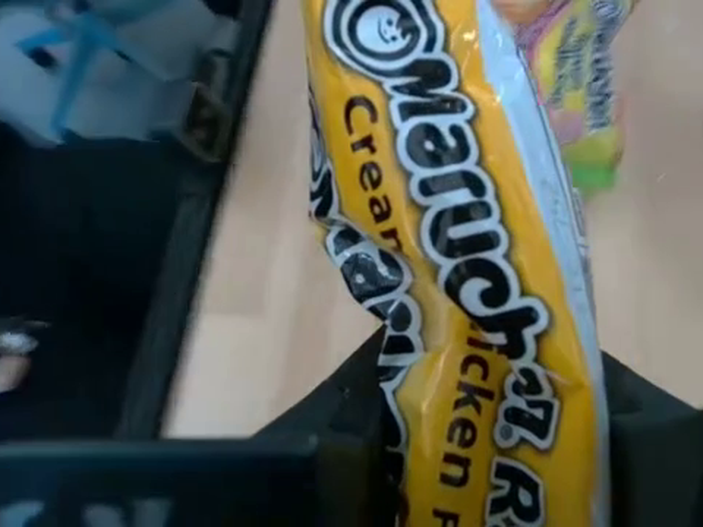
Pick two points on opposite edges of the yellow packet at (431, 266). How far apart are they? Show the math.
True span ≈ 3.7 cm
Edge pixels: (342, 278), (583, 246)
Span in pixels = sqrt((583 - 342)^2 + (278 - 246)^2) = 243 px
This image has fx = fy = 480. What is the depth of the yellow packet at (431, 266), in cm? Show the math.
Depth = focal length * true span / span in pixels = 480 * 3.7 / 243 = 7.3 cm
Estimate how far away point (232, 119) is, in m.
0.361
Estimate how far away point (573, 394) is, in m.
0.063
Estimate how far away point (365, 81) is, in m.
0.070
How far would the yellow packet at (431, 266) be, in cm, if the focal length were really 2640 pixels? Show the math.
Depth = focal length * true span / span in pixels = 2640 * 3.7 / 243 = 40.2 cm
